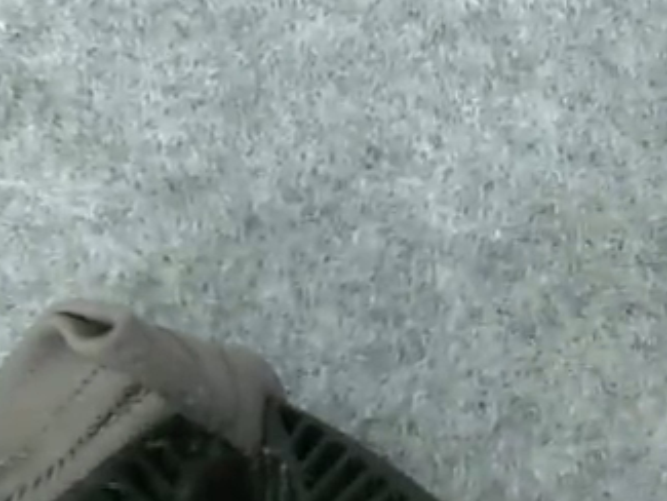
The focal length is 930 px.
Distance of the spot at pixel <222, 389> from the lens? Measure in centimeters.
13.1 centimeters
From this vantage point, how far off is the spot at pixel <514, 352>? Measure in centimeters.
16.1 centimeters
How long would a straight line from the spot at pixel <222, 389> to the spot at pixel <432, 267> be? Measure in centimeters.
4.8 centimeters
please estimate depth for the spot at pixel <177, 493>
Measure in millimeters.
113 millimeters
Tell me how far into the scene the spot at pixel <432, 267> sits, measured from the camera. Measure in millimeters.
162 millimeters
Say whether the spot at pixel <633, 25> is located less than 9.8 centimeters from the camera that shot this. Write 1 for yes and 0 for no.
0
